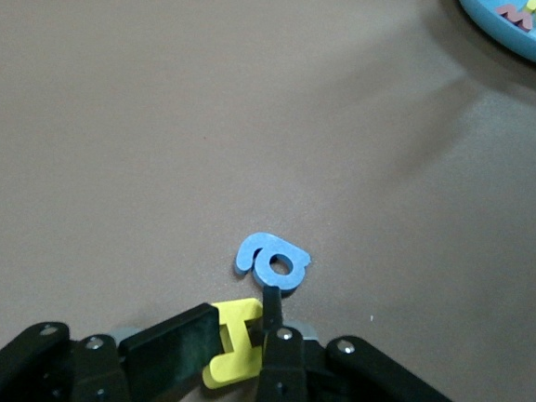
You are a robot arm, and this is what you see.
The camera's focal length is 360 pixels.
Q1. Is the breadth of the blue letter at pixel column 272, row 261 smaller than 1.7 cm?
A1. no

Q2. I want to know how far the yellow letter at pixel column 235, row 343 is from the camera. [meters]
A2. That's 0.140 m.

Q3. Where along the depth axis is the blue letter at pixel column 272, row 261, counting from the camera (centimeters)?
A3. Roughly 17.4 cm from the viewpoint.

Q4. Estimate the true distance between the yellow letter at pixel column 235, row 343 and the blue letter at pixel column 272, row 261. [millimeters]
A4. 45 mm

